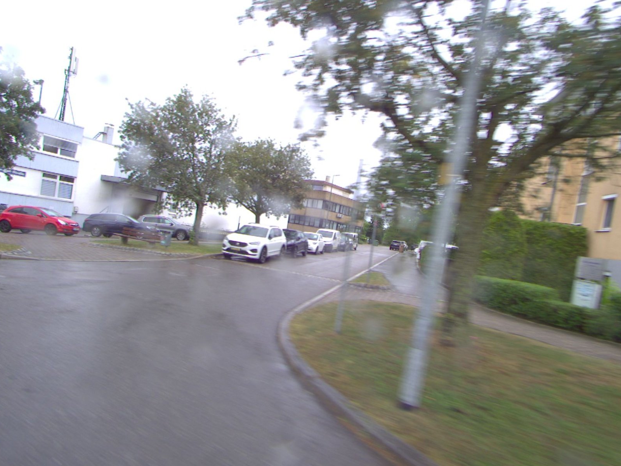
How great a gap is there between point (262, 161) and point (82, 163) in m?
18.8

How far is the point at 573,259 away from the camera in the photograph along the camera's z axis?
49.2ft

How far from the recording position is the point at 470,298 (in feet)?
17.7

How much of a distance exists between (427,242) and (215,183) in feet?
60.9

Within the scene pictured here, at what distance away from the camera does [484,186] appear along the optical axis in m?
5.49

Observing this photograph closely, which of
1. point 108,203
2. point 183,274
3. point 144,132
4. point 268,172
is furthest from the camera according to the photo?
point 108,203

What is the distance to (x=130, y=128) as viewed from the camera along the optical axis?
1730cm

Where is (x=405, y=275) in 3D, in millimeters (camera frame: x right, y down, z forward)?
(4910, 2155, 19923)

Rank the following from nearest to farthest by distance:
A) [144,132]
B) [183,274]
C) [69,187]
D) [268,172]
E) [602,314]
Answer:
[602,314] < [183,274] < [144,132] < [268,172] < [69,187]

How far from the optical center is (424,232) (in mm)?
4226

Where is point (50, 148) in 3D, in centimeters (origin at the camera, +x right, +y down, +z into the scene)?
(-2337, -726, 3405)

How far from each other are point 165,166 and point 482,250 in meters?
16.8

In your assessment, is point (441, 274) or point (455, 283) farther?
point (455, 283)

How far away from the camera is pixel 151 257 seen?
1392 centimetres

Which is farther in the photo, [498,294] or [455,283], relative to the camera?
[498,294]

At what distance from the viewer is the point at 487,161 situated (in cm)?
540

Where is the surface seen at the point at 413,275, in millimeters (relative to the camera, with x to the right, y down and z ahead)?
(5676, 2244, 21278)

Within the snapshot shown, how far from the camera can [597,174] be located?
6377 mm

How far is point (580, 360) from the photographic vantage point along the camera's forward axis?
4965 millimetres

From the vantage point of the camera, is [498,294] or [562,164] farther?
[498,294]

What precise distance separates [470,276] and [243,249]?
11.9m

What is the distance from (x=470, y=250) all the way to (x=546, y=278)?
12.0 m

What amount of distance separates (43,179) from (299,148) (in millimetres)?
32356
